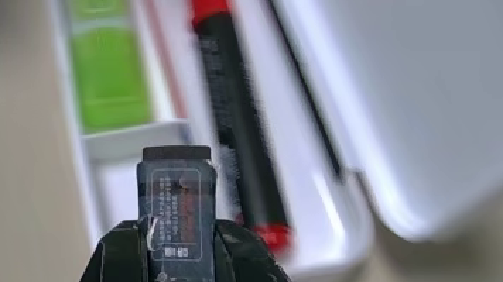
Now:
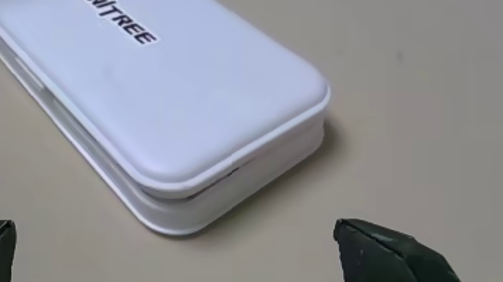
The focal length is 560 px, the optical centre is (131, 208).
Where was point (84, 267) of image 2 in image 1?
out of view
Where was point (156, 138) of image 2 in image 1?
hidden
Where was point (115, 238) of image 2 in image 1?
out of view
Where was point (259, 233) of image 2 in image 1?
out of view
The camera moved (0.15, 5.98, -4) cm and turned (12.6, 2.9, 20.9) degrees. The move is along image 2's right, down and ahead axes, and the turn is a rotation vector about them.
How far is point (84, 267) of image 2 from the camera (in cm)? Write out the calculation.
Match in image 1: out of view, so can't triangulate
Estimated depth ≈ 20.3 cm
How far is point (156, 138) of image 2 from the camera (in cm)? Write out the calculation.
Match in image 1: hidden, so can't triangulate
Estimated depth ≈ 19.9 cm
